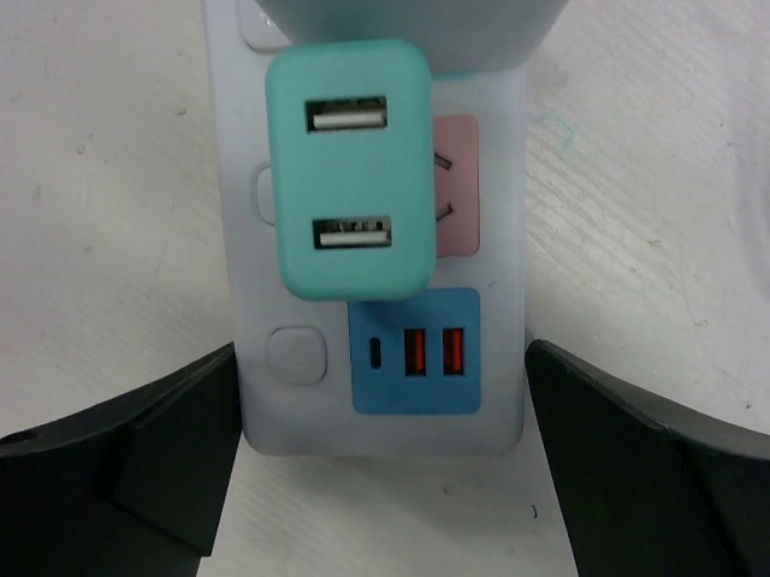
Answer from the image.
Input: Compared with the white power strip, does the teal two-port plug have more room between it and the photo's bottom edge?
Output: yes
Input: If depth keying removed only the more distant of the white power strip and the teal two-port plug, would the teal two-port plug disappear from the picture?
Output: no
